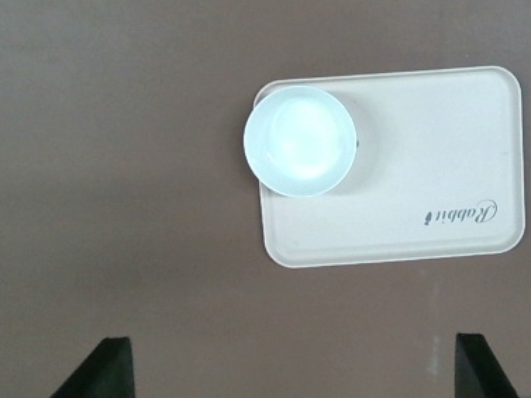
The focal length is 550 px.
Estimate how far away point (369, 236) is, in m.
0.64
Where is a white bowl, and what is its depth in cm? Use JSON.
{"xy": [300, 139], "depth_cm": 61.1}
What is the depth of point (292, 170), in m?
0.61
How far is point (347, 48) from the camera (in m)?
0.62
